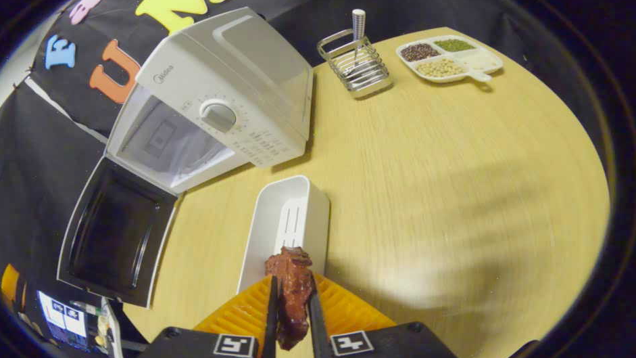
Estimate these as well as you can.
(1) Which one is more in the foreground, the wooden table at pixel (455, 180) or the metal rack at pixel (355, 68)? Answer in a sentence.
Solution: I'd say the wooden table.
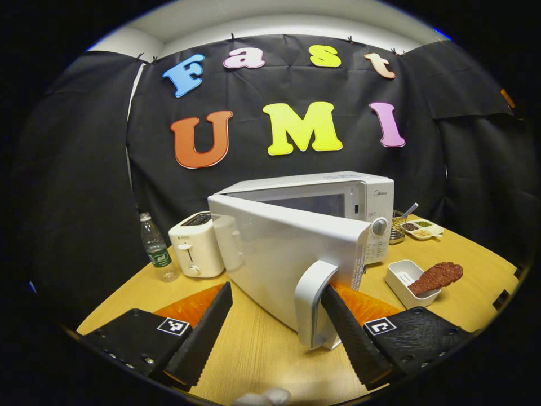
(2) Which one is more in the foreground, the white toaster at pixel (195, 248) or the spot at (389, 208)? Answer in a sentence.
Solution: I'd say the spot at (389, 208).
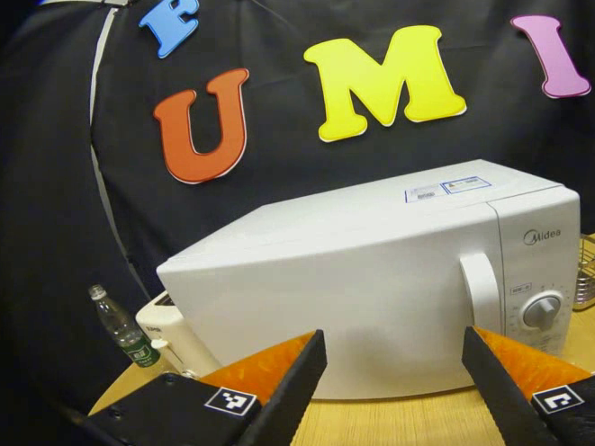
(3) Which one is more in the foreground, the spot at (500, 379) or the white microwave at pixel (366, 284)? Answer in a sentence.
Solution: I'd say the spot at (500, 379).
